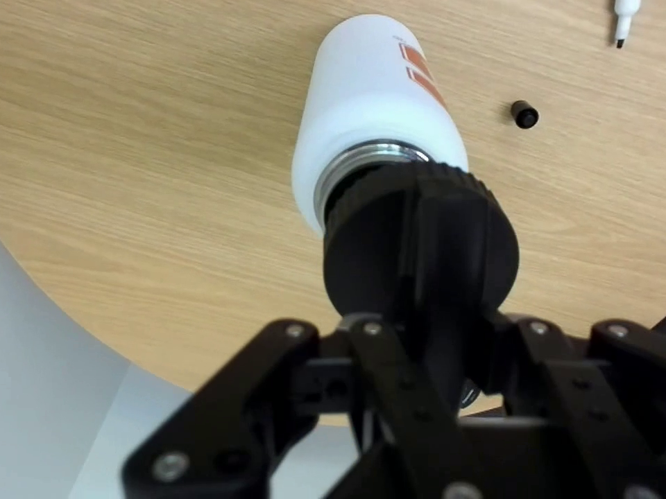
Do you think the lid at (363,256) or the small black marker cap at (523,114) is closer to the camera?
lid
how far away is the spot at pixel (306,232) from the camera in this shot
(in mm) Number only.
515
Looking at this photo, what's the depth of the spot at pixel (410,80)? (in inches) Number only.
10.5
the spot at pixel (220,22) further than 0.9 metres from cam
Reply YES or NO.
NO.
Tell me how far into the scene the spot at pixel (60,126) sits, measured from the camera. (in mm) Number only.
459
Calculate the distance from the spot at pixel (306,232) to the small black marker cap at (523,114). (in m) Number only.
0.227
